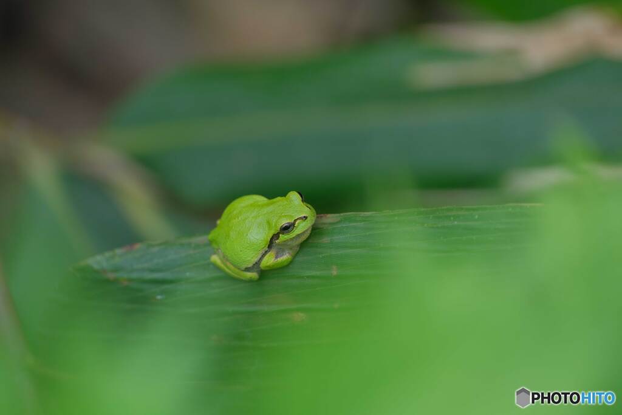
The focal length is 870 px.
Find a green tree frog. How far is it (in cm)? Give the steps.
Location: (260, 234)
Edge pixels: (210, 260), (311, 206)
Span in the image = sqrt((311 - 210)^2 + (260 - 206)^2) = 115 px
Physical span ≈ 2.9 cm
Distance = focal length * physical span / span in the image = 870 * 2.9 / 115 = 21.9 cm
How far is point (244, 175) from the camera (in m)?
0.338
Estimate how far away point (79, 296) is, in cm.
19.6
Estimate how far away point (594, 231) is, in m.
0.128
